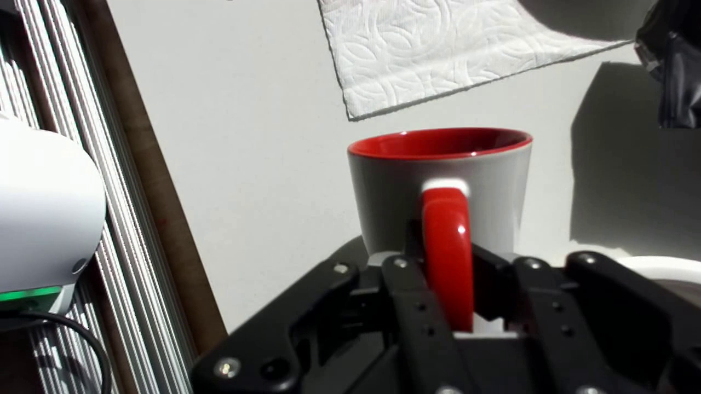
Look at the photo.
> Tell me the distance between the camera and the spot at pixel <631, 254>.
About 265 mm
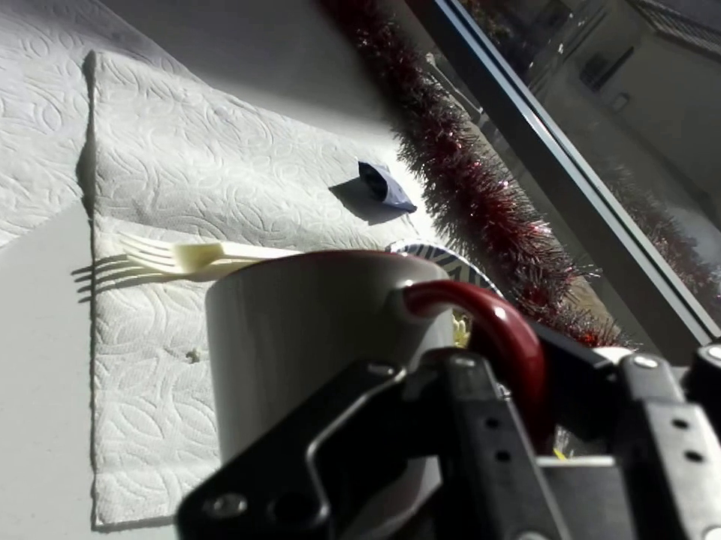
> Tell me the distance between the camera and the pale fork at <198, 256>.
About 358 mm
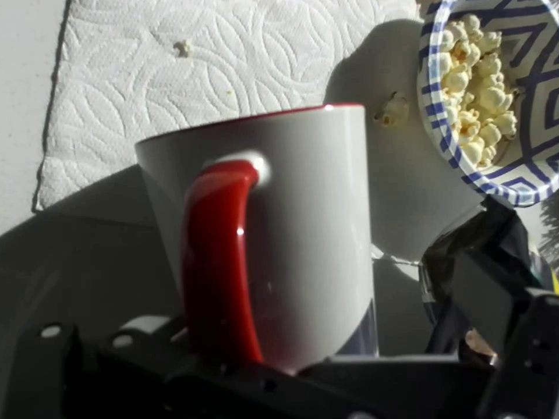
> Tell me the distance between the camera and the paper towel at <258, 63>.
About 227 mm
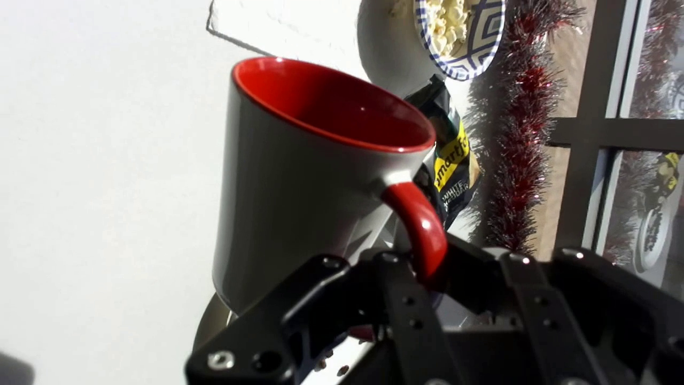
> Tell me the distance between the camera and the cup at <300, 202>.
About 139 mm
